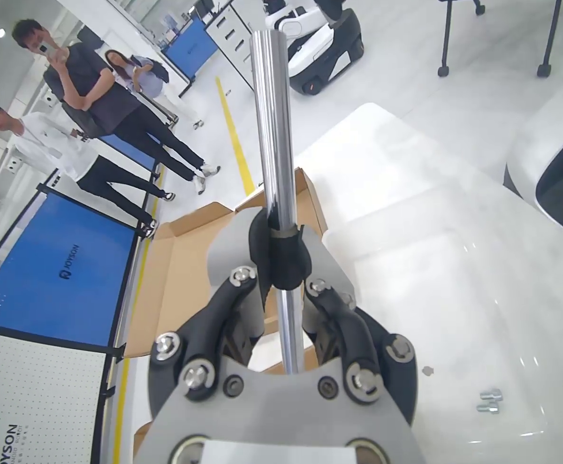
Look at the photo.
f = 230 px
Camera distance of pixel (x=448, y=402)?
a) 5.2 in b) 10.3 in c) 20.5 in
b
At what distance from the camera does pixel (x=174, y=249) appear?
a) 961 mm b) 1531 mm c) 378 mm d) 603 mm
d
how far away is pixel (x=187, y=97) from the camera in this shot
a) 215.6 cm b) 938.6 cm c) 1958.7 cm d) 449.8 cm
d
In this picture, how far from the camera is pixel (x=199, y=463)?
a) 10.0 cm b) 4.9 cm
b
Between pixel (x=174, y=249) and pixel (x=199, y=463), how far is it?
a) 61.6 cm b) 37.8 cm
a
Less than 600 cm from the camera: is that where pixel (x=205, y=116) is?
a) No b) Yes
b
